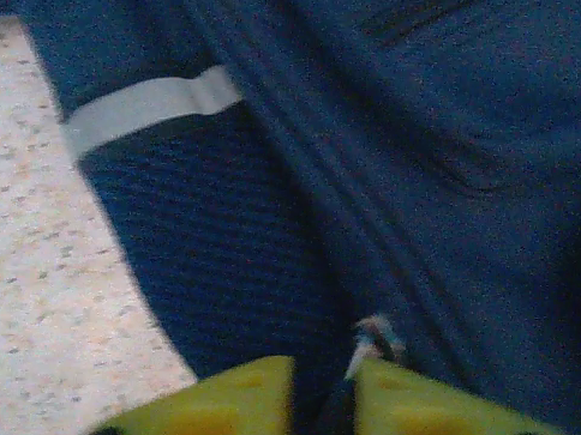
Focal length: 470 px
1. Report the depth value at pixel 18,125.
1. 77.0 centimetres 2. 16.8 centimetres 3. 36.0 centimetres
2.
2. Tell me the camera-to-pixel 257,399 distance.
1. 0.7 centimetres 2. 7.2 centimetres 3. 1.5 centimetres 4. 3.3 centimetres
2.
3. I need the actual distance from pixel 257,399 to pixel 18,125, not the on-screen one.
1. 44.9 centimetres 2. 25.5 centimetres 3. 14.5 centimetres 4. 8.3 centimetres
3.
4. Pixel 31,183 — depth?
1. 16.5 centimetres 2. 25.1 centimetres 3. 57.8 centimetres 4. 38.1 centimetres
1.
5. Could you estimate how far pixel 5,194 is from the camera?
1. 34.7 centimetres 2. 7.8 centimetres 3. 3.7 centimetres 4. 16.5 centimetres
4.
